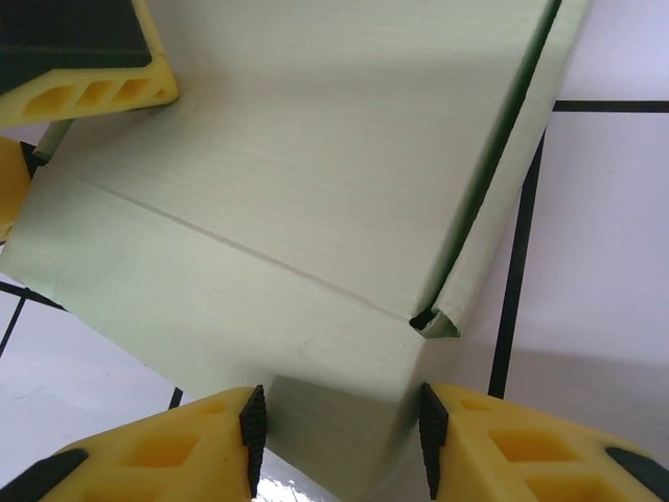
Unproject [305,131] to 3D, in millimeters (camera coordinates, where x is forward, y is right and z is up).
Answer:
(107, -7, 32)

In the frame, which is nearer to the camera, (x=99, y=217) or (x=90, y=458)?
(x=90, y=458)

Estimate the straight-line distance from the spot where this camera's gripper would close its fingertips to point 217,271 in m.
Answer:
0.04

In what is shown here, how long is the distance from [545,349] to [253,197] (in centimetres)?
8.6

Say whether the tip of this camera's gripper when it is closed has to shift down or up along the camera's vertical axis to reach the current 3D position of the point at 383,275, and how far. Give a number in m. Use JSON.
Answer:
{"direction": "up", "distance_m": 0.030}

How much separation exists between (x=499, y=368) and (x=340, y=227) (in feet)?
0.19

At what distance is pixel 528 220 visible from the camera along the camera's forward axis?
0.12 meters

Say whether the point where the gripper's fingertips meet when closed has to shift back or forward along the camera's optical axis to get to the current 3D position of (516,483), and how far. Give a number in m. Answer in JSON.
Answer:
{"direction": "back", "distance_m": 0.039}

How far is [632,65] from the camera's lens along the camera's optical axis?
123 mm

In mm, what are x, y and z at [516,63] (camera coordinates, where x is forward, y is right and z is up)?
(94, 42, 44)

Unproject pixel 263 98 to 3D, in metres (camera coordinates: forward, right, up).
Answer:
(0.116, -0.020, 0.044)

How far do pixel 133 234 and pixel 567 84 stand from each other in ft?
0.46

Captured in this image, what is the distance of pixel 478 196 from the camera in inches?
3.58

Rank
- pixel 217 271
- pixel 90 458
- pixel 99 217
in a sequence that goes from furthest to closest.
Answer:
pixel 99 217 → pixel 217 271 → pixel 90 458

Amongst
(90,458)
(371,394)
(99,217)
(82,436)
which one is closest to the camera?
(90,458)

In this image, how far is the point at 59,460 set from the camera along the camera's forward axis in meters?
0.06

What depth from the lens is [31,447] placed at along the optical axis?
15.8cm

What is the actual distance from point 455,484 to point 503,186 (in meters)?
0.06

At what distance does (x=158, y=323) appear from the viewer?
0.11 metres

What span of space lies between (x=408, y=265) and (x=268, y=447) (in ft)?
0.16

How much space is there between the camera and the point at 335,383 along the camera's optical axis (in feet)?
0.28

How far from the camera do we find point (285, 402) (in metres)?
0.09

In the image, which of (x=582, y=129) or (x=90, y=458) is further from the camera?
(x=582, y=129)

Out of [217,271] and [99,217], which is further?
[99,217]

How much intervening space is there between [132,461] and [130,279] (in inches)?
2.42

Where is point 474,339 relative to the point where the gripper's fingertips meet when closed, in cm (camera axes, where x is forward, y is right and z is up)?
(2.2, 3.7, 1.1)

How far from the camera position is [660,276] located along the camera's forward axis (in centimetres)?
10.4
